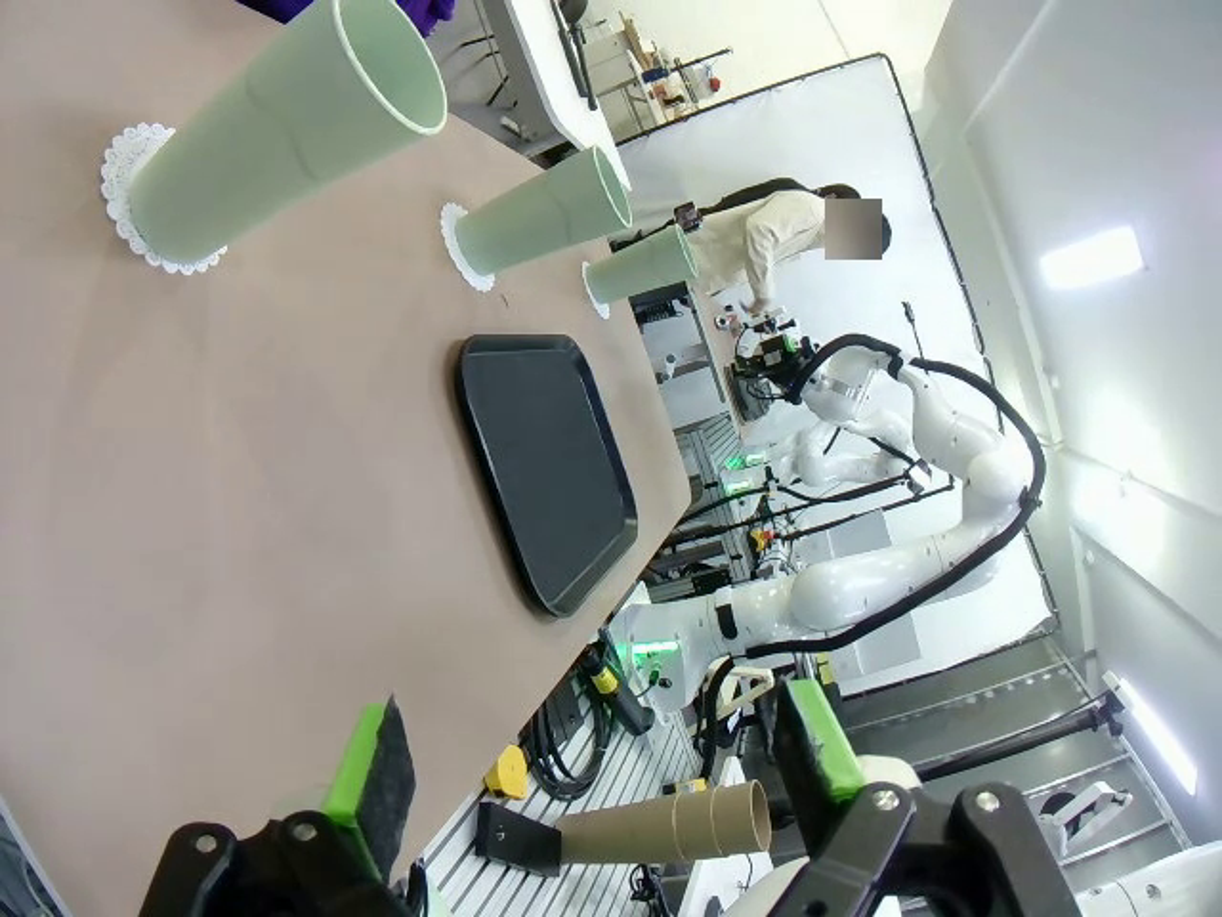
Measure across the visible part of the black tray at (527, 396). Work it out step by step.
Real size ≈ 27.4 cm
Edge pixels: (507, 337), (593, 584)
Size in the image = sqrt((593 - 507)^2 + (584 - 337)^2) = 262 px
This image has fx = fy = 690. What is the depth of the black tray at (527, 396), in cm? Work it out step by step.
Distance from the camera = focal length * real size / size in the image = 690 * 27.4 / 262 = 72.2 cm
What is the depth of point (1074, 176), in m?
2.94
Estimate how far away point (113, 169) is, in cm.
26.2
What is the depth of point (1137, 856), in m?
2.48
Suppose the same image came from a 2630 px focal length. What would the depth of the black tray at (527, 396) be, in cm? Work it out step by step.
Distance from the camera = focal length * real size / size in the image = 2630 * 27.4 / 262 = 275.0 cm
